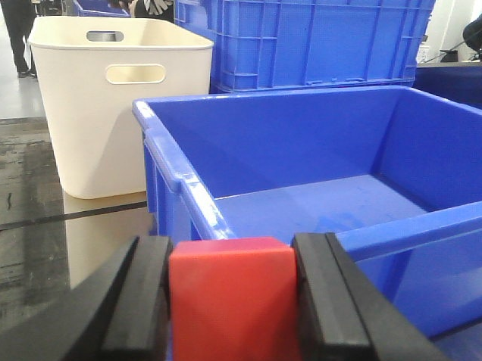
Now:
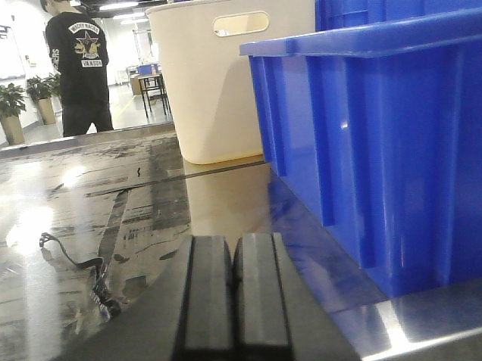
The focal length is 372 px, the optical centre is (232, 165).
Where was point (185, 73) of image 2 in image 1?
[70, 114]
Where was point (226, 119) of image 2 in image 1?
[113, 160]
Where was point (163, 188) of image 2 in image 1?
[37, 234]
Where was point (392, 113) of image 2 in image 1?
hidden
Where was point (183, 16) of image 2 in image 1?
[72, 59]
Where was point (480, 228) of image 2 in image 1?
out of view
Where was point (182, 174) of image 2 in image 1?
[60, 212]
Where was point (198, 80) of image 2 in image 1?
[85, 123]
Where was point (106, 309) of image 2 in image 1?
out of view
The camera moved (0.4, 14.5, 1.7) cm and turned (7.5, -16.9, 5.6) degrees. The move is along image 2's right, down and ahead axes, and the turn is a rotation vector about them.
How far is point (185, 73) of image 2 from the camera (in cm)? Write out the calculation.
Same point in image 1: (70, 114)
Lens distortion: small
With the camera's turn undone = (70, 114) rotated by (-7.5, 16.9, -5.6) degrees = (188, 175)
Disparity in y = 175 − 73 = 102 px
Pixels from centre = 175 − 165 = 10 px
Depth = (focal length × move down − pixels from centre × move ahead) / disparity = (372 × 14.5 − 10 × 1.7) / 102 = (5394 − 17) / 102 = 5377 / 102 = 52.7 cm
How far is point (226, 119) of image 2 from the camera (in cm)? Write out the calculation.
Same point in image 1: (113, 160)
Lens distortion: small
With the camera's turn undone = (113, 160) rotated by (-7.5, 16.9, -5.6) degrees = (228, 214)
Disparity in y = 214 − 119 = 95 px
Pixels from centre = 214 − 165 = 49 px
Depth = (focal length × move down − pixels from centre × move ahead) / disparity = (372 × 14.5 − 49 × 1.7) / 95 = (5394 − 83.3) / 95 = 5310.7 / 95 = 55.9 cm
